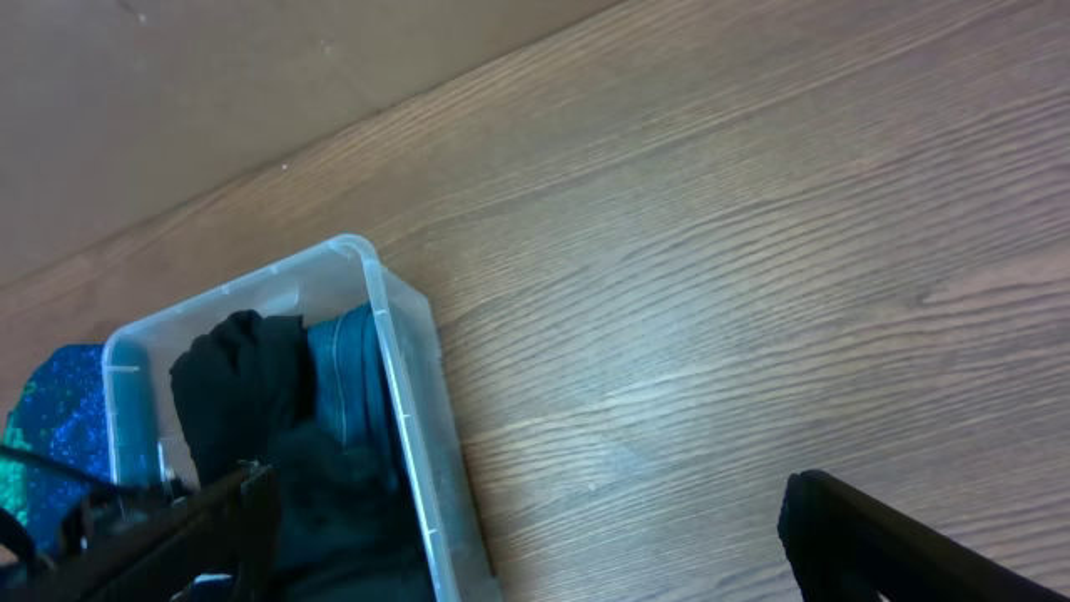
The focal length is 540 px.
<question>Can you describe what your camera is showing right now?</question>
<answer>A clear plastic bin holding dark and blue fabric sits on a brown wood-grain surface, with a shiny blue and green item beside it and black gripper fingers at the bottom edge.</answer>
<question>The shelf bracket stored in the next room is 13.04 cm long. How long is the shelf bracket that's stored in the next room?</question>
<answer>The shelf bracket is 13.04 cm long.</answer>
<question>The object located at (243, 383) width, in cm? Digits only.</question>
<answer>12.5</answer>
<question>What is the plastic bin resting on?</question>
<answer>It is resting on a brown surface with a wood-grain look.</answer>
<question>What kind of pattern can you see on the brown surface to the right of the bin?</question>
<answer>Wavy wood grain lines</answer>
